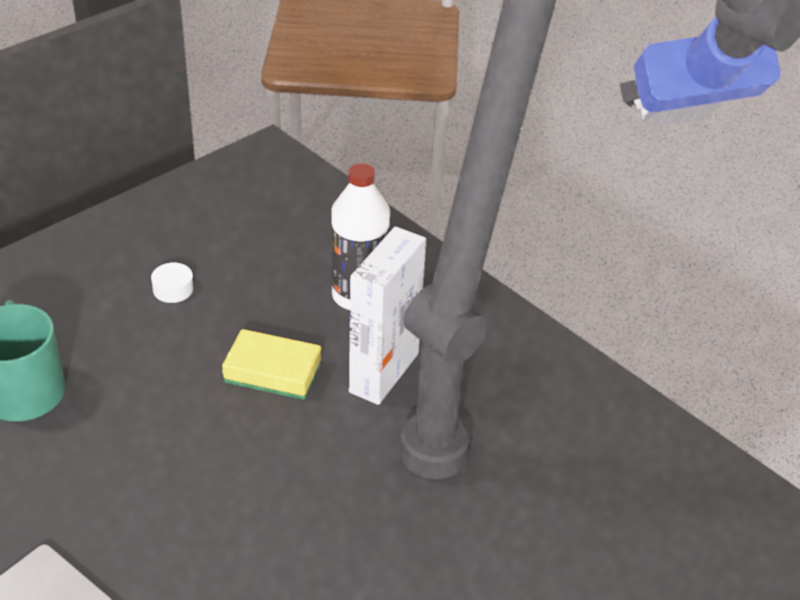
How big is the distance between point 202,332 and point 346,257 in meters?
0.19

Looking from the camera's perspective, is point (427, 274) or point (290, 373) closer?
point (290, 373)

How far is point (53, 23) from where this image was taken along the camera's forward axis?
12.247 ft

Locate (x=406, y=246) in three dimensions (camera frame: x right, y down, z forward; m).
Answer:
(0.007, -0.057, 1.299)

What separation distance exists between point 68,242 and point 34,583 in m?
0.53

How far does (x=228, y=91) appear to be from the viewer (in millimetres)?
3487

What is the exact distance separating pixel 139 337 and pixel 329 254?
0.27 meters

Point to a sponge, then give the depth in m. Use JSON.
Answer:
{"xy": [272, 364], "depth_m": 1.369}

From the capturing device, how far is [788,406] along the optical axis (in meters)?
2.64

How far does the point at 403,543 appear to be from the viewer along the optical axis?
4.025 ft

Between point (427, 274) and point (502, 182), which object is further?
point (427, 274)

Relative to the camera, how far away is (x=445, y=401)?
4.030 ft

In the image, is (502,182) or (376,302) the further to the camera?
(376,302)

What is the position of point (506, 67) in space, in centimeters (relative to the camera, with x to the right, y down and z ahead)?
(8.9, -19.4, 101.3)

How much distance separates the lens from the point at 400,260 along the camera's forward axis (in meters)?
1.28

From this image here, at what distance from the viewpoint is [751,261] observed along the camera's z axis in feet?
9.86

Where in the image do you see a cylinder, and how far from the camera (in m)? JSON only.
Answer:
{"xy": [172, 282], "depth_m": 1.475}

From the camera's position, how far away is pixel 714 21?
1104mm

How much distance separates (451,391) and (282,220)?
18.91 inches
